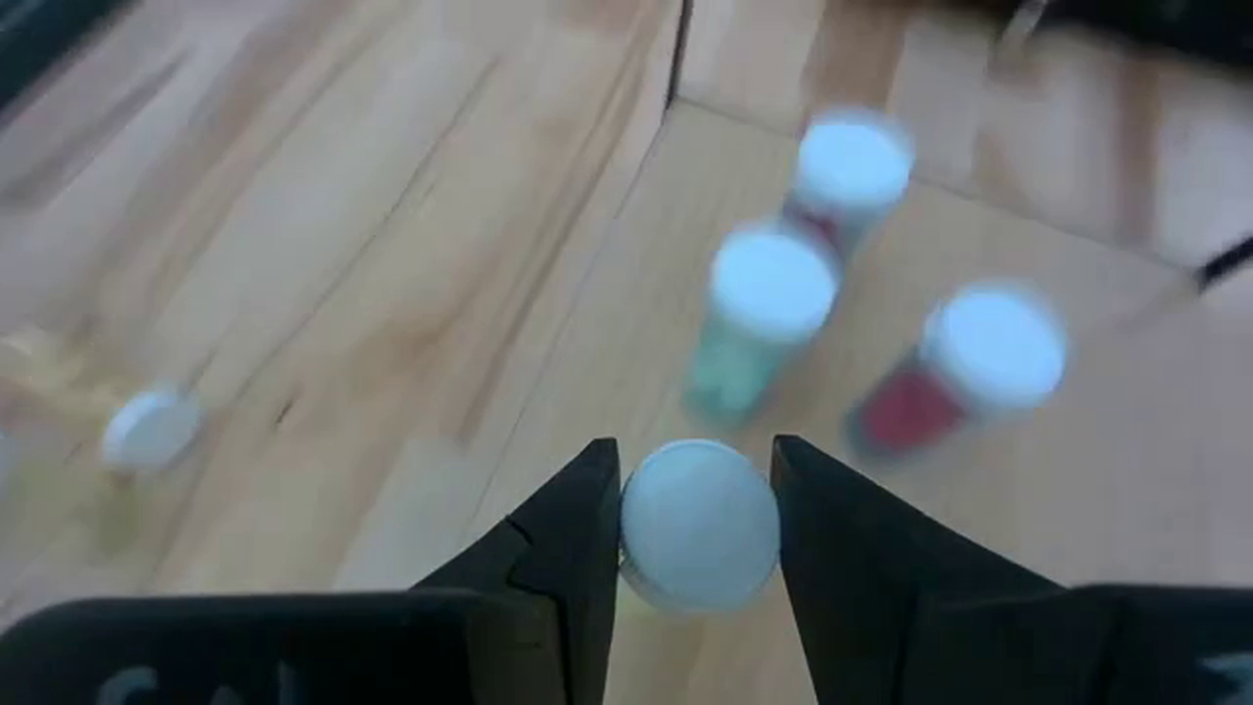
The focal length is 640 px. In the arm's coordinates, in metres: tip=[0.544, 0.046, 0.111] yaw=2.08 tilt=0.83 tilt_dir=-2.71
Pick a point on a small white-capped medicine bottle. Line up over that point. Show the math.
Small white-capped medicine bottle: pixel (699, 523)
Spot straight below the gripper: (691, 469)
Offset right in the image ≈ -0.001 m
Offset up in the image ≈ -0.012 m
Image right, in the arm's axes = (cos(yaw), sin(yaw)) = (cos(2.08), sin(2.08)) = (-0.487, 0.873)
Image up, in the arm's axes = (-sin(yaw), cos(yaw)) = (-0.873, -0.487)
Move = offset right * image right + offset up * image up = -0.001 * (-0.487, 0.873) + (-0.012) * (-0.873, -0.487) = (0.011, 0.005) m
Target = tip + move = (0.544, 0.046) + (0.011, 0.005) = (0.555, 0.051) m
Length of the move = sqrt(0.011^2 + 0.005^2) = 0.012 m
Lined up to begin with (within 0.02 m)? 0.012 < 0.02, so yes
